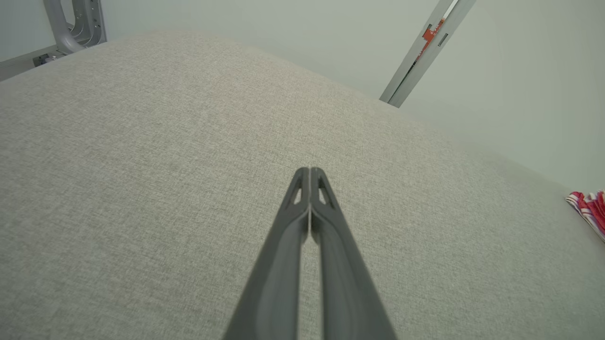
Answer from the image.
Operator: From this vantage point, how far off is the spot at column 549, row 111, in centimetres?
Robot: The spot at column 549, row 111 sits about 67.0 cm away.
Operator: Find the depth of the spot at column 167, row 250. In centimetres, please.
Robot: Estimated at 14.6 cm.
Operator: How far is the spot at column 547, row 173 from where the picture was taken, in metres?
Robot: I'd estimate 0.797 m.
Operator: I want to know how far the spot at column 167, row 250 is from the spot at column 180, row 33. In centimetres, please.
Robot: About 36.5 cm.
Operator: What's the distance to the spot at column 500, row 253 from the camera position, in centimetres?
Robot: That's 23.7 cm.
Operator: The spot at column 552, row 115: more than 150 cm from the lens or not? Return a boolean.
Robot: false
